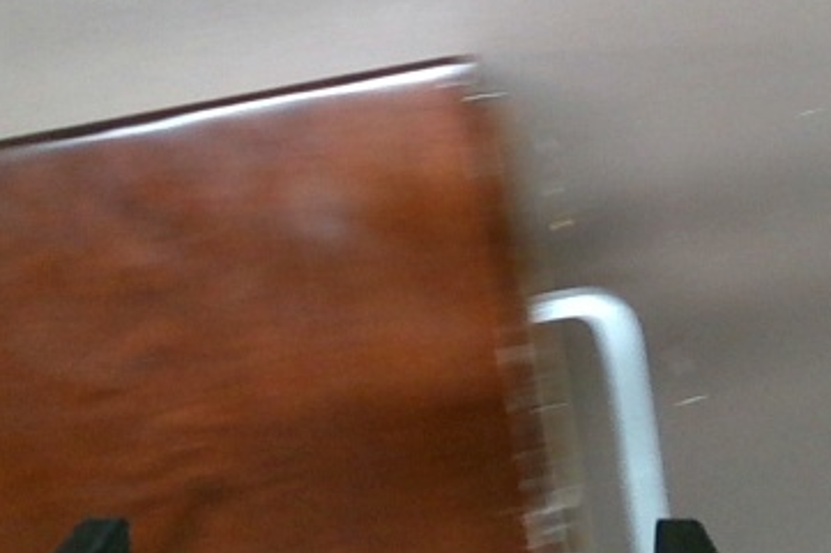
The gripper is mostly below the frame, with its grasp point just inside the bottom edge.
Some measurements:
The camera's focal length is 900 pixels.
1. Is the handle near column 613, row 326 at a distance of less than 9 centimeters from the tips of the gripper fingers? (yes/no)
No
